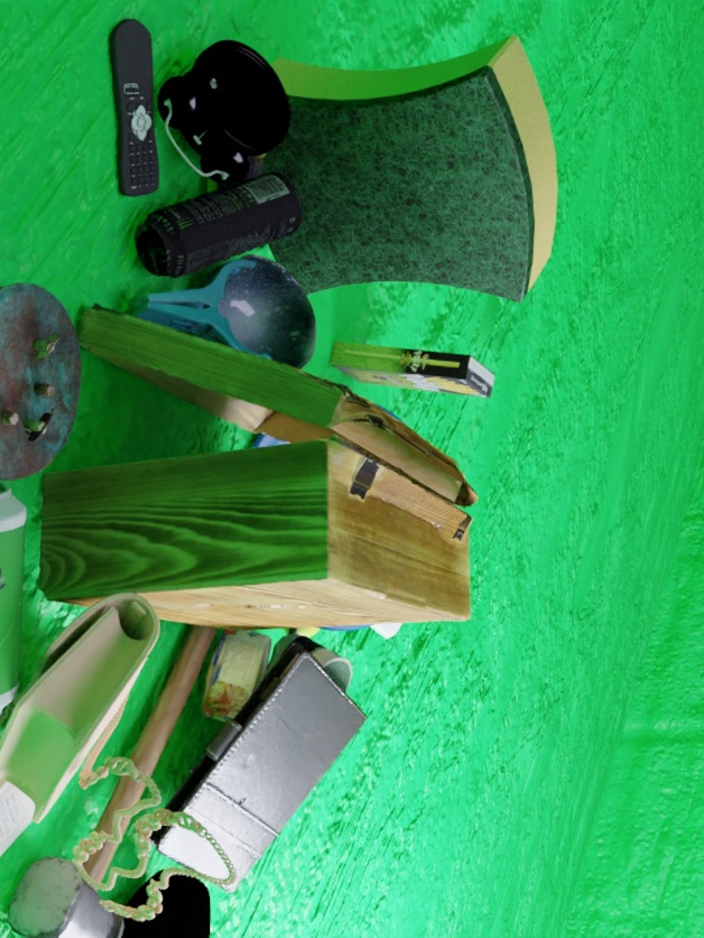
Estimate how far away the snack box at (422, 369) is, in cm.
122.2
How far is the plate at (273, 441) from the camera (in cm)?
114.6
